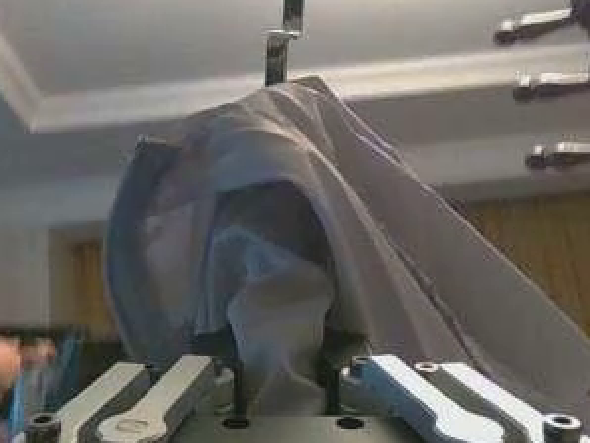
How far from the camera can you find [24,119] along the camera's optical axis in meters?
3.510

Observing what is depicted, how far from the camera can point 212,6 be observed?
2.986 metres

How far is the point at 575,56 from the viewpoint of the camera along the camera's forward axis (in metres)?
3.765

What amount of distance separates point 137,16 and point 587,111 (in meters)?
2.626

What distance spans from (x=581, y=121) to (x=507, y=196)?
0.696m

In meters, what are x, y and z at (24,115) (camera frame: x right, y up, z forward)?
(-1.256, 0.490, 3.497)

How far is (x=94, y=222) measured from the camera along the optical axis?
14.237 feet

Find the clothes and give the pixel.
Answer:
(286,228)

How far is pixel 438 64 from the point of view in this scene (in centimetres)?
377.0

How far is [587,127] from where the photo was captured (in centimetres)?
464.9

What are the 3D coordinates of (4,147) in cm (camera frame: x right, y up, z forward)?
(-146.2, 37.1, 379.3)

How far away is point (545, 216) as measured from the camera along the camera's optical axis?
5.150 metres

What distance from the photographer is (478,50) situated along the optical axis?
368.7cm
